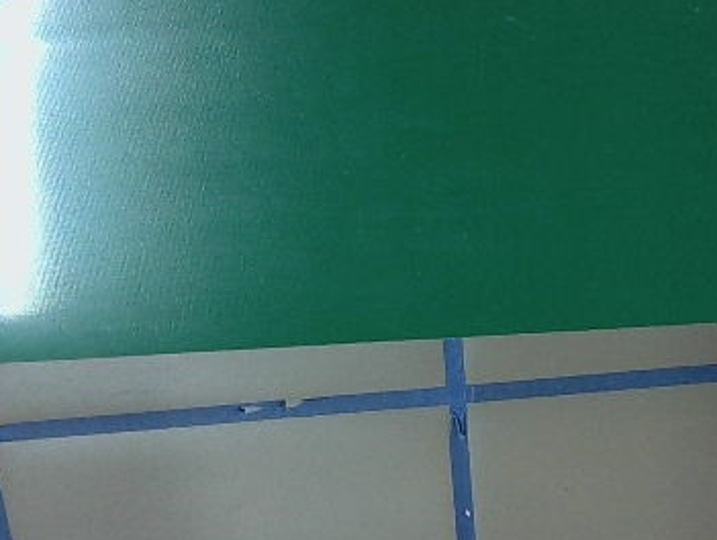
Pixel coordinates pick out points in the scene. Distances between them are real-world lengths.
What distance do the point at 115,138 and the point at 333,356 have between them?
15.8 cm

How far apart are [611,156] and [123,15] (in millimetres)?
197

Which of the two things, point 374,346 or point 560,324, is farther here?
point 374,346

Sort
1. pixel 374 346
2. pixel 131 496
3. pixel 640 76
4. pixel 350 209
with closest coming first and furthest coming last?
pixel 640 76, pixel 350 209, pixel 374 346, pixel 131 496

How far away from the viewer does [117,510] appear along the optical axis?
0.518 metres

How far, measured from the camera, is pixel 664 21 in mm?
356

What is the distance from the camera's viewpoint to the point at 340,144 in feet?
1.249

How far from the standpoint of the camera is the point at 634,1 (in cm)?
35.5

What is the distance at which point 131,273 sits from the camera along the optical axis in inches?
15.83

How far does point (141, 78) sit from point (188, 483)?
22.5cm

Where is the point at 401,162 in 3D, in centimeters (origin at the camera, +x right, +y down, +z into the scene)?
(1.7, -4.3, 38.0)

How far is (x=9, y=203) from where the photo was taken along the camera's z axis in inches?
15.75

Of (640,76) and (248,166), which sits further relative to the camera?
(248,166)

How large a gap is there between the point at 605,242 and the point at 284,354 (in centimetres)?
18.1

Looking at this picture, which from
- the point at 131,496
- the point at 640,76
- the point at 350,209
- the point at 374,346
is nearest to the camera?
the point at 640,76

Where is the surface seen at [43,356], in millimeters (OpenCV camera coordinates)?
(-130, 36, 414)

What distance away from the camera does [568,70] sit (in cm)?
36.4

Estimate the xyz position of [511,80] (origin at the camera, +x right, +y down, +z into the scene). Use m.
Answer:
(0.060, -0.074, 0.367)

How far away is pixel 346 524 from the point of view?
51.0 centimetres

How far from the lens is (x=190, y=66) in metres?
0.379

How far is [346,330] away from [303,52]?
114 millimetres

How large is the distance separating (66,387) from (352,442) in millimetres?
146
